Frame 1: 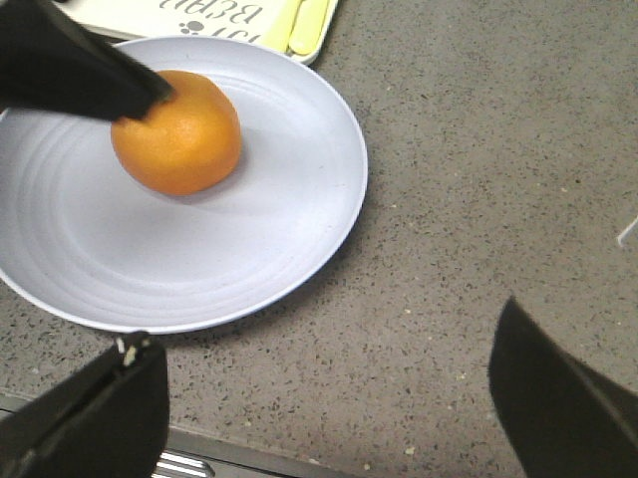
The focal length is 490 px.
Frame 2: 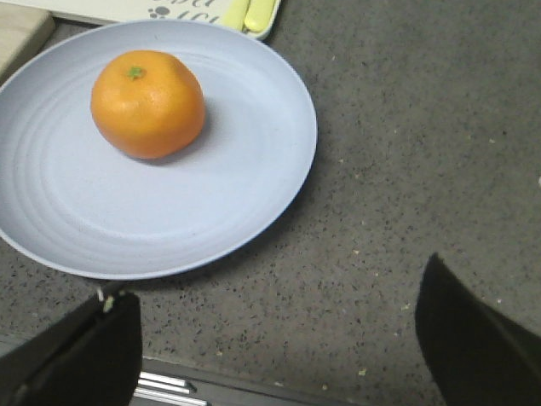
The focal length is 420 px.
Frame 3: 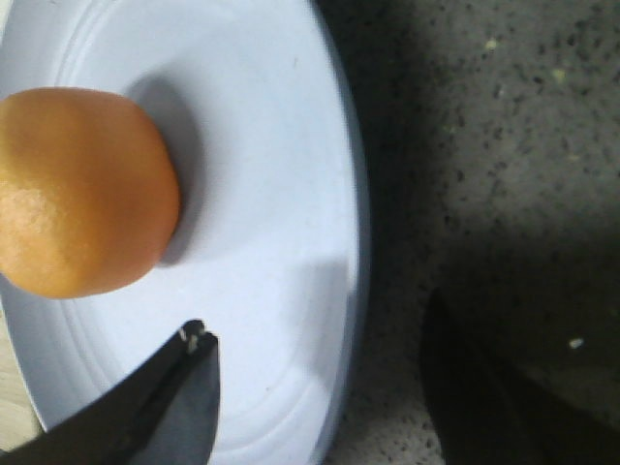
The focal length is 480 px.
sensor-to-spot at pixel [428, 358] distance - 4.2 in
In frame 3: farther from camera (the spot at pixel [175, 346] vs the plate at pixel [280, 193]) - the plate at pixel [280, 193]
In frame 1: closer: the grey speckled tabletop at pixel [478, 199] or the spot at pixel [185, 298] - the spot at pixel [185, 298]
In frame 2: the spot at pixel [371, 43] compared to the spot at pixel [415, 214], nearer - the spot at pixel [415, 214]
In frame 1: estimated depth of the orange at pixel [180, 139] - 10.5 in
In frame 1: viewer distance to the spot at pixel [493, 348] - 4.5 in
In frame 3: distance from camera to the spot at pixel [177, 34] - 6.9 in
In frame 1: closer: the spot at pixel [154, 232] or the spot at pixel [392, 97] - the spot at pixel [154, 232]
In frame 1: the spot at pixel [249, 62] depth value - 13.8 in
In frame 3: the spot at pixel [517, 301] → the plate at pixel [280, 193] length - 2.9 in
